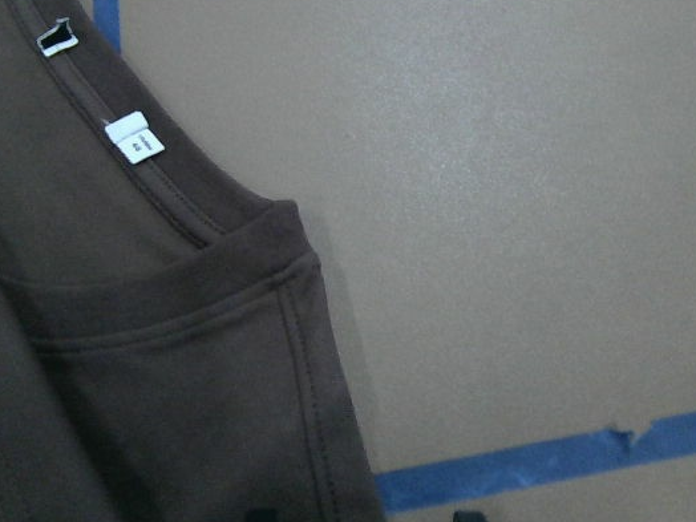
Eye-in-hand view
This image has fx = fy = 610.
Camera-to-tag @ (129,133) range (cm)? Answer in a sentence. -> The z-distance from the camera to the tag @ (129,133) is 20.8 cm.
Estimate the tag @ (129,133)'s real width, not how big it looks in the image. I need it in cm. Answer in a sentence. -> A gripper closing on the tag @ (129,133) needs an opening of about 1.1 cm.
